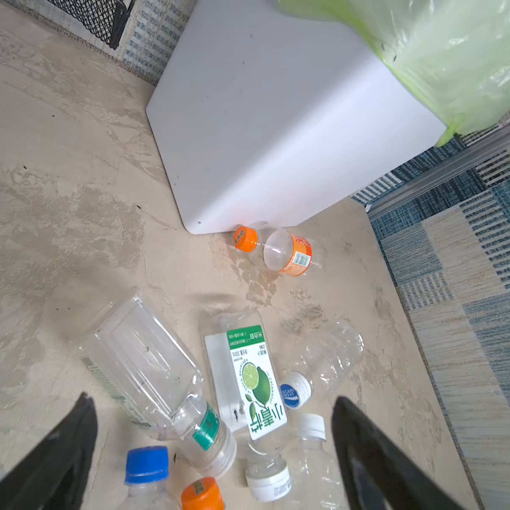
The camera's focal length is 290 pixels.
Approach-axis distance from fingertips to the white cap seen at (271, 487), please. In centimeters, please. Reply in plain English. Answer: Along the gripper's pointing direction, the white cap seen at (271, 487) lies ahead of the fingertips by 7.6 cm.
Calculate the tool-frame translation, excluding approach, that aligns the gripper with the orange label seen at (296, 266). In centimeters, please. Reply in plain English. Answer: To line the gripper up with the orange label seen at (296, 266) in its own frame, it should move 12.2 cm to the right and 11.9 cm down.
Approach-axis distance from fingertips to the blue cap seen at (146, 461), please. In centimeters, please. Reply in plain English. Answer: Along the gripper's pointing direction, the blue cap seen at (146, 461) lies ahead of the fingertips by 5.5 cm.
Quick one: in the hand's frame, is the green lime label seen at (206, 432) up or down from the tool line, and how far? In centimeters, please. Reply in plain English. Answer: The TCP, moving up or down in the tool frame to center on the green lime label seen at (206, 432), needs to go 14.7 cm down.
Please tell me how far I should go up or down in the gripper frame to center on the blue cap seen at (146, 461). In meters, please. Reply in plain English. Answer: In the tool frame, the vertical correction needed to align with the blue cap seen at (146, 461) is 0.129 m down.
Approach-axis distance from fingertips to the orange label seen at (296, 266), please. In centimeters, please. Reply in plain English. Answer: Along the gripper's pointing direction, the orange label seen at (296, 266) lies ahead of the fingertips by 29.0 cm.
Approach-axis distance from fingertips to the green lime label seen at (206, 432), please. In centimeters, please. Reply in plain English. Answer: Along the gripper's pointing direction, the green lime label seen at (206, 432) lies ahead of the fingertips by 8.5 cm.
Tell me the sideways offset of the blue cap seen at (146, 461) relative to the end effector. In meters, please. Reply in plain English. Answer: The sideways correction needed to align the end effector with the blue cap seen at (146, 461) is 0.046 m to the left.
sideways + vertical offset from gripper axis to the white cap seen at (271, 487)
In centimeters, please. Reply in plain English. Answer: The in-plane displacement from the gripper axis to the white cap seen at (271, 487) amounts to 5.3 cm to the right and 20.8 cm down.
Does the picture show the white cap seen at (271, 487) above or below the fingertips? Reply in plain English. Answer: The white cap seen at (271, 487) appears below the fingertips in the picture.
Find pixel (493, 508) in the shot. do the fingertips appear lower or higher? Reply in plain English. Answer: In the shot, the fingertips appear higher than pixel (493, 508).
